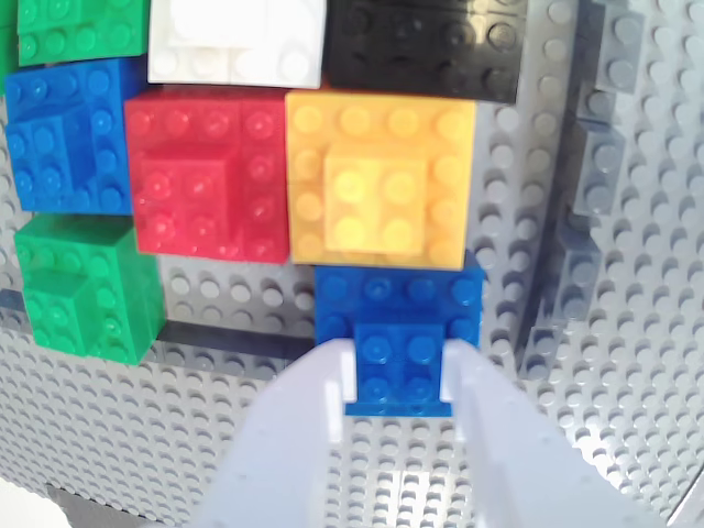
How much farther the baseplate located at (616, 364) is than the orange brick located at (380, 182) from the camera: 0.050 m.
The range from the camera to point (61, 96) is 0.101 m.
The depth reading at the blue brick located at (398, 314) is 0.118 m.
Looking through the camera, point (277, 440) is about 0.082 m away.
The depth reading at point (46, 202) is 0.110 m.
